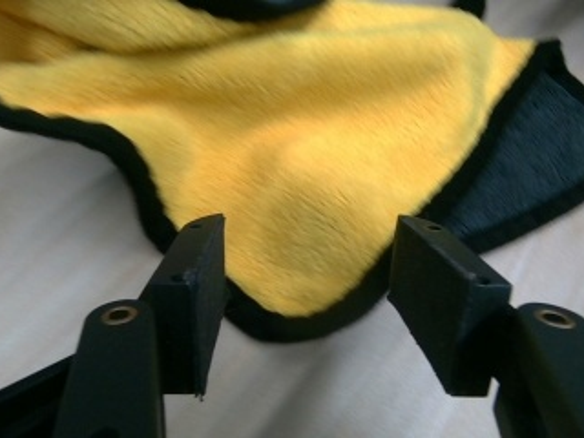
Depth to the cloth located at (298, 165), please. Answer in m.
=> ~0.147 m
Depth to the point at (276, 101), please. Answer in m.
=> ~0.157 m
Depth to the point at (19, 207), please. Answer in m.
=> ~0.148 m
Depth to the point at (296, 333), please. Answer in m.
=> ~0.136 m
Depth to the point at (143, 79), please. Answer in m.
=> ~0.146 m
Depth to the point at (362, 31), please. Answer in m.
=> ~0.159 m
